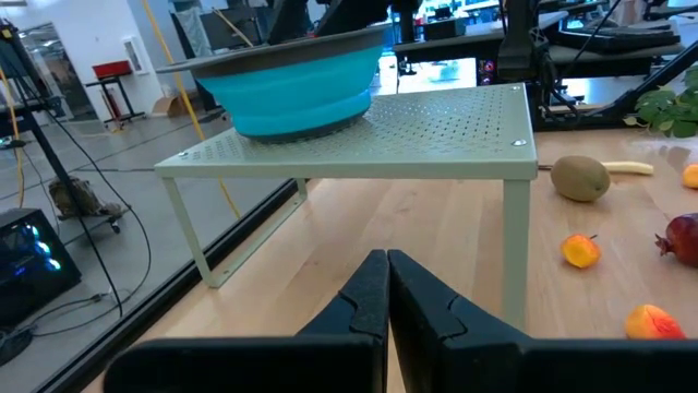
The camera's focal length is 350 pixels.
Name the smaller of the two real objects: the kiwi or the tiny orange fruit at column 580, row 250.
the tiny orange fruit
For moving the tiny orange fruit at column 580, row 250 to the kiwi, state the direction in the image: up or down.
up
Should the kiwi be slid right or left to be centred horizontally, assuming the camera doesn't move?
left
